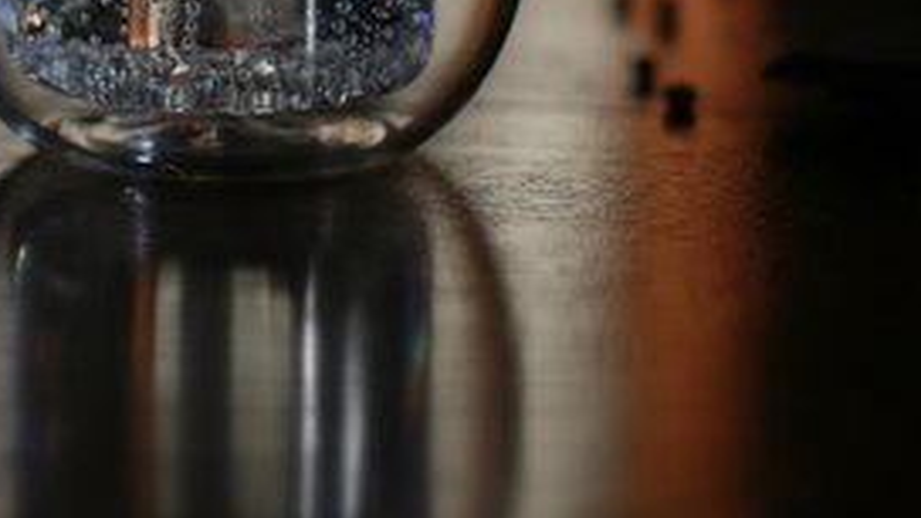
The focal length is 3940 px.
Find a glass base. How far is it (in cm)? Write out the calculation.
Pixel: (228, 143)
Endpoints: (42, 143), (408, 143)
Size in pixels = 408 − 42 = 366 px
Actual size ≈ 5.6 cm
Depth = focal length × actual size / size in pixels = 3940 × 5.6 / 366 = 60.3 cm
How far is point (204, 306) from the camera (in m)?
0.54
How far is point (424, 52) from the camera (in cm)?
61.8
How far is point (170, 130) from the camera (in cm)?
61.0
